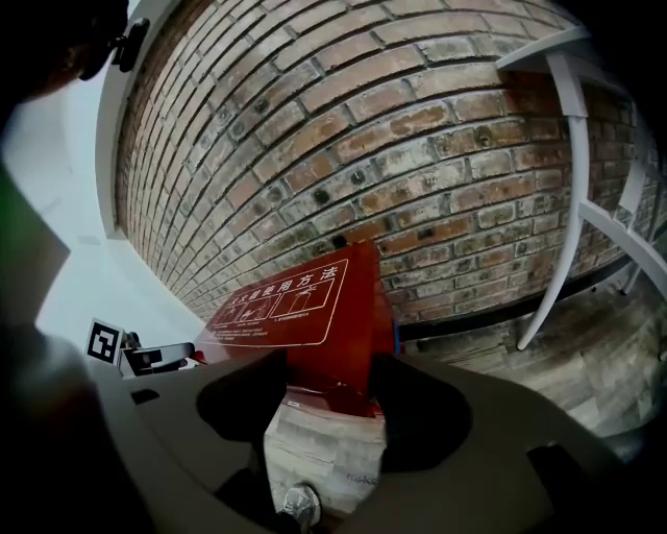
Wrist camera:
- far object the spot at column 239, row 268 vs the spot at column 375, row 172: spot at column 239, row 268
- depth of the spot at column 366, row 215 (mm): 327
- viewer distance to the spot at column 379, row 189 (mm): 287
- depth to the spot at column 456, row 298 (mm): 412
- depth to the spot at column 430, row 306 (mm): 454
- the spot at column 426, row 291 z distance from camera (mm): 421
